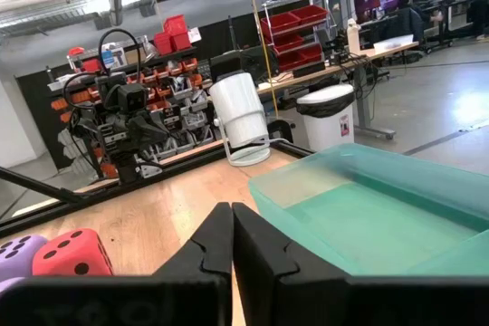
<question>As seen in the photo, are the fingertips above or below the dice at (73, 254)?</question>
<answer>In the photo, the fingertips are above the dice at (73, 254).</answer>
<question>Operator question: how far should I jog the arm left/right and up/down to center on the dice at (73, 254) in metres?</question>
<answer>Jog 0.172 metres left and 0.179 metres down.</answer>
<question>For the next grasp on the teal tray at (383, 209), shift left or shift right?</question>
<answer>Confirmed: right.</answer>
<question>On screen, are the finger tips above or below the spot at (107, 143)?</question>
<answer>In the 2D image, the finger tips are below the spot at (107, 143).</answer>
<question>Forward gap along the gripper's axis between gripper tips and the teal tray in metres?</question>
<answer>That'd be 0.284 metres.</answer>
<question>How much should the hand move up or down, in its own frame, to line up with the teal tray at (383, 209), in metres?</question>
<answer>Move the gripper 0.147 metres down.</answer>
